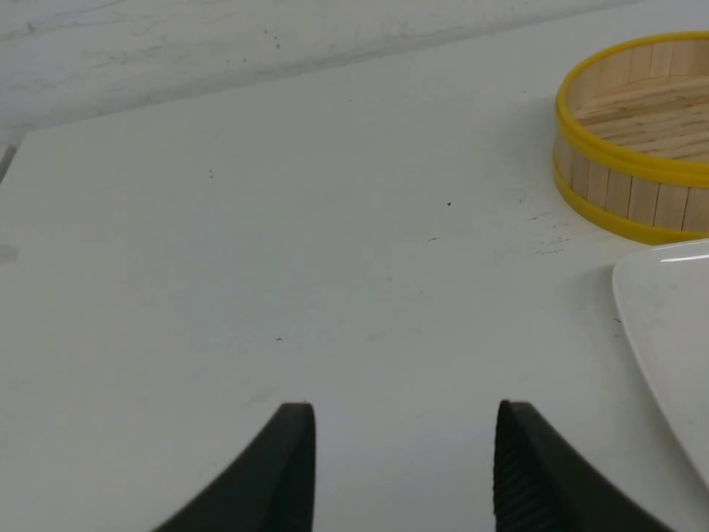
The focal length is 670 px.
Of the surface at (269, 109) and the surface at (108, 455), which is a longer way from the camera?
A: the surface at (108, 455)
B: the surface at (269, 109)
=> B
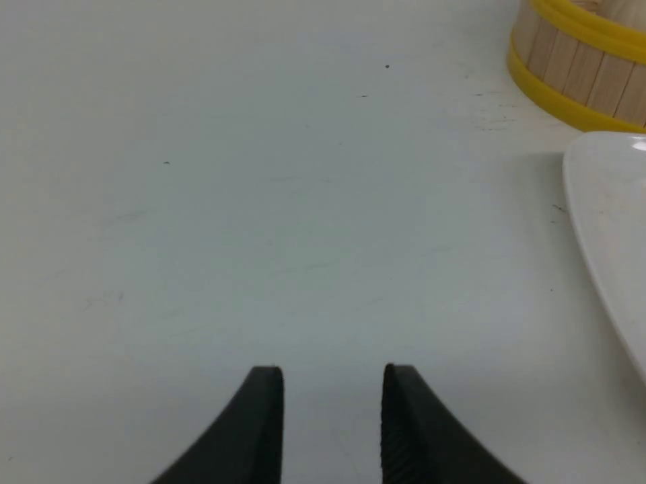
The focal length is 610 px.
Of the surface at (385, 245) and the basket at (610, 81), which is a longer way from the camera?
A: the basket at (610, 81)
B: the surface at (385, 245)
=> A
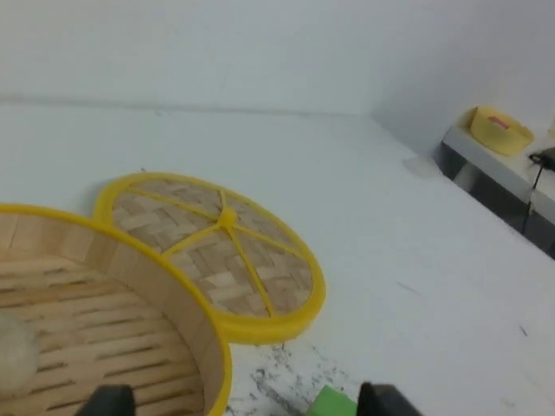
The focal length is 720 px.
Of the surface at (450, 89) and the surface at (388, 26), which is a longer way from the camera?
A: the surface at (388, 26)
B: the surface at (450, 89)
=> B
